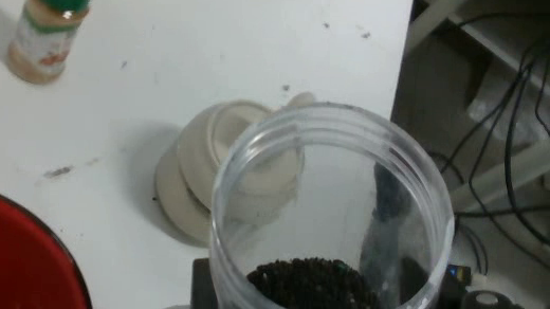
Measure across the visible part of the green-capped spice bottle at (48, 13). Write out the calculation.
Actual size ~ 3.3 cm
Edge pixels: (25, 6), (80, 24)
Size in the image = sqrt((80 - 25)**2 + (24 - 6)**2) = 58 px
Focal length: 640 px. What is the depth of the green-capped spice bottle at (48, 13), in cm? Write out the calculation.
Distance from the camera = focal length * actual size / size in the image = 640 * 3.3 / 58 = 36.4 cm
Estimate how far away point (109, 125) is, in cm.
44.9
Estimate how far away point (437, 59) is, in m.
1.58
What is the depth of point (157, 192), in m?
0.45
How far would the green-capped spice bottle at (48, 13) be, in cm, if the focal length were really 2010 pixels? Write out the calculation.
Distance from the camera = focal length * actual size / size in the image = 2010 * 3.3 / 58 = 114.4 cm
